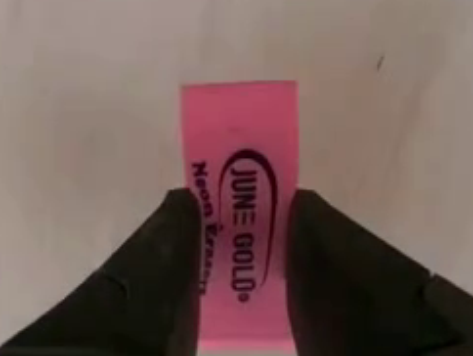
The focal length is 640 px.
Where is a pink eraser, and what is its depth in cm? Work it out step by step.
Location: (239, 116)
Endpoints: (239, 85), (239, 347)
Apparent size = 347 − 85 = 262 px
Real size ≈ 4.1 cm
Depth = focal length × real size ÷ apparent size = 640 × 4.1 ÷ 262 = 10.0 cm
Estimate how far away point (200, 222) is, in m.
0.093
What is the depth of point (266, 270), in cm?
9.7
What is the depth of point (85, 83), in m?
0.147
